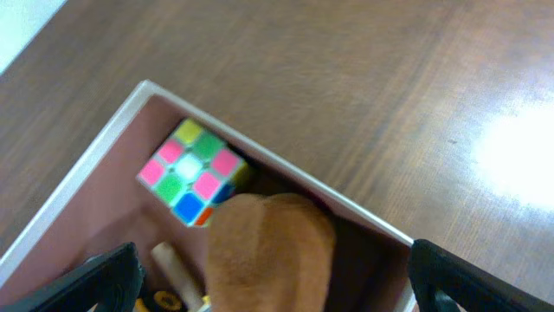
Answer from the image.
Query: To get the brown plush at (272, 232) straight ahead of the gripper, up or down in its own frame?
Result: Down.
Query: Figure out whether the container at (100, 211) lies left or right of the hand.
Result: Left.
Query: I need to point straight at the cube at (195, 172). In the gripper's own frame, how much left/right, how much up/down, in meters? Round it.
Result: 0.06 m to the left; 0.02 m down.
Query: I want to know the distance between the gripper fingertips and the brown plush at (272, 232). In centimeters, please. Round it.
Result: 5 cm.
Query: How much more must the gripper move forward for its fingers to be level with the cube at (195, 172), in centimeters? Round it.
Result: 10 cm.
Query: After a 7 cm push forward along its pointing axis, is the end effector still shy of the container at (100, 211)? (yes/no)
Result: Yes.
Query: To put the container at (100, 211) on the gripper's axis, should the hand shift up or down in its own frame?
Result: Down.
